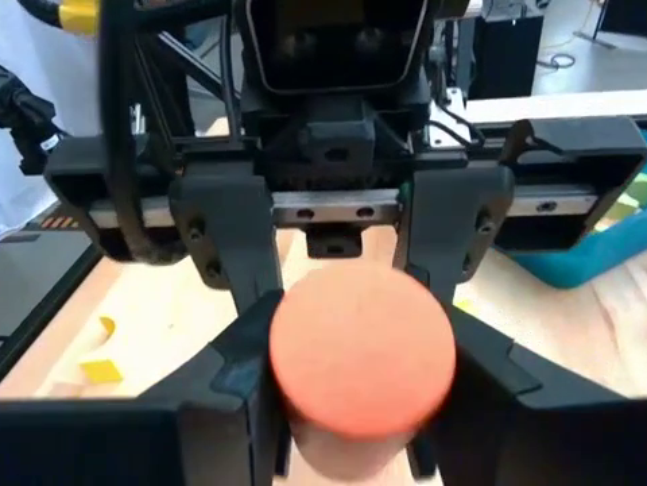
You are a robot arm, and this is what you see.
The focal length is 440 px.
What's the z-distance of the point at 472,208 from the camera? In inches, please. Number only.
4.9
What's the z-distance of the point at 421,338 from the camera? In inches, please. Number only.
2.9
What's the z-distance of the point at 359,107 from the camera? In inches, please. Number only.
5.3
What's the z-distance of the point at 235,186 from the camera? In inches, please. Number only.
4.9
